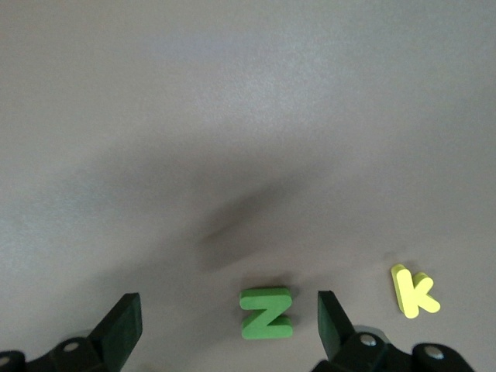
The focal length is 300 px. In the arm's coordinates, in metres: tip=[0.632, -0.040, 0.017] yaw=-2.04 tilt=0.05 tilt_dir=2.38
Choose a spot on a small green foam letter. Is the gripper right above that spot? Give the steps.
Small green foam letter: at (266, 323)
Going straight down, the gripper lands at: (232, 278)
Error right in the image ≈ 0.021 m
Error up in the image ≈ -0.028 m
Image right, in the arm's axes = (cos(yaw), sin(yaw)) = (cos(-2.04), sin(-2.04)) = (-0.452, -0.892)
Image up, in the arm's axes = (-sin(yaw), cos(yaw)) = (0.892, -0.452)
Move = error right × image right + error up × image up = 0.021 × (-0.452, -0.892) + (-0.028) × (0.892, -0.452) = (-0.034, -0.006) m
Goal = tip + move = (0.632, -0.040) + (-0.034, -0.006) = (0.598, -0.046) m
Length of the move = √((-0.034)² + (-0.006)²) = 0.035 m
Lined up (within 0.02 m)? 0.035 ≥ 0.02, so no
